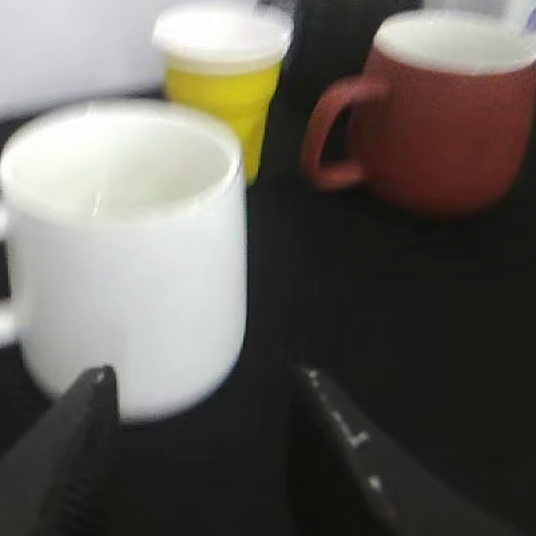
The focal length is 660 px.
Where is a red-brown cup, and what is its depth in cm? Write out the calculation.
Location: (443, 99)
Edge pixels: (334, 84), (528, 136)
Size in pixels = sqrt((528 - 334)^2 + (136 - 84)^2) = 201 px
Real size: about 9.7 cm
Depth = focal length * real size / size in pixels = 660 * 9.7 / 201 = 31.9 cm
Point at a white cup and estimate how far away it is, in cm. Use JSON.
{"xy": [151, 221], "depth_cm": 20.1}
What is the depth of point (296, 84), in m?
0.46
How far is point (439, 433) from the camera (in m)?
0.22
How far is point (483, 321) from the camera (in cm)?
26.8
